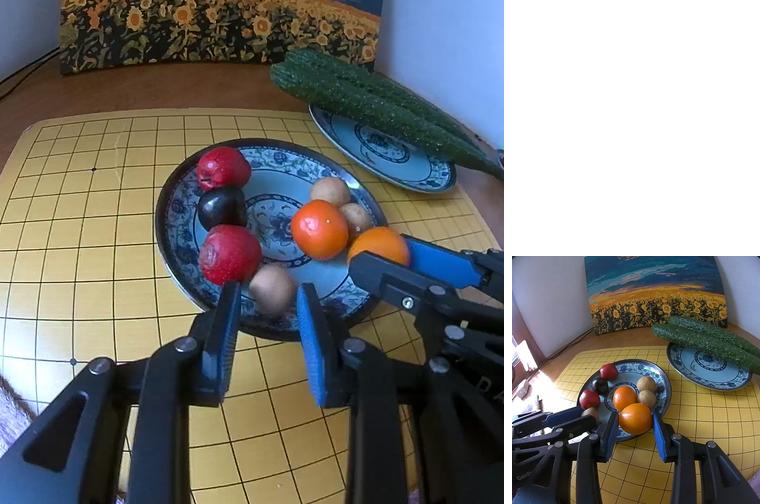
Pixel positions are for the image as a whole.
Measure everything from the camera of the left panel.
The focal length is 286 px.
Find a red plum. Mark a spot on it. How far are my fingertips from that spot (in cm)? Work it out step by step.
Where the fingertips would meet: at (265, 291), depth ≈ 13.1 cm
Red plum: at (230, 254), depth ≈ 12.6 cm
Ahead = object depth - fingertip depth = 12.6 - 13.1 = -0.5 cm
Right of the fingertips ≈ -1.6 cm
Down from the fingertips ≈ -1.8 cm
Distance = √(ahead² + right² + down²) = √((-0.5)² + (-1.6)² + (-1.8)²) = 2.5 cm
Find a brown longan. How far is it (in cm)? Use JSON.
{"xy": [271, 287], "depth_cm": 12.8}
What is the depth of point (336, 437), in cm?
10.6
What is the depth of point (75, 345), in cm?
10.8
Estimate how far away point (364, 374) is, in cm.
6.4
